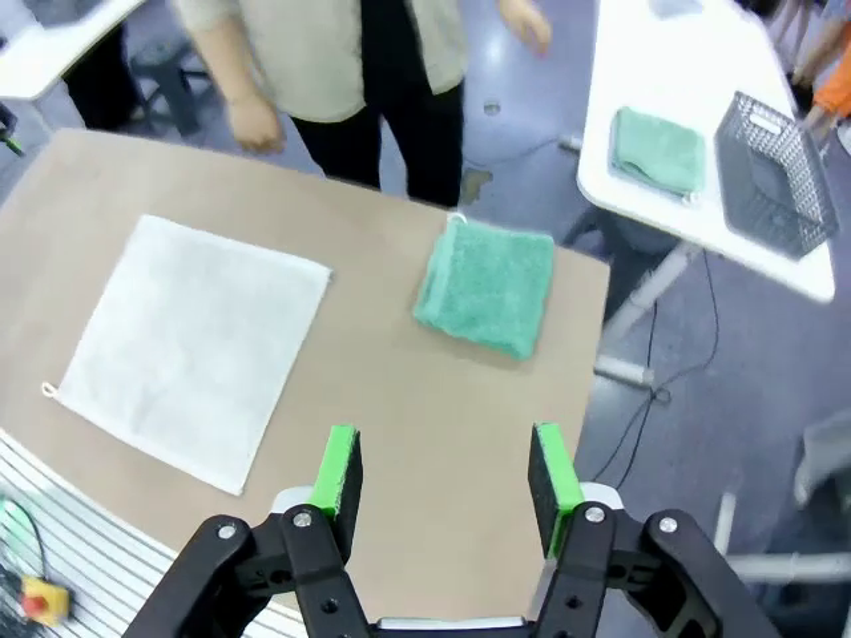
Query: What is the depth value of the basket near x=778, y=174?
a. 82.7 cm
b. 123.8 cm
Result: a.
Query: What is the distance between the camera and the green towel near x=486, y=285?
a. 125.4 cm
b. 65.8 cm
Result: b.
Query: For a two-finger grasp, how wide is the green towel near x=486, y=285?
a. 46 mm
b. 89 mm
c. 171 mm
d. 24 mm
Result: c.
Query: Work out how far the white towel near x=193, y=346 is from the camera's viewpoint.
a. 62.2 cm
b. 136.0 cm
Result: a.
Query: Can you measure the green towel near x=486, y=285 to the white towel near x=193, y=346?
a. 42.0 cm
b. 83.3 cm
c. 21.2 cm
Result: a.
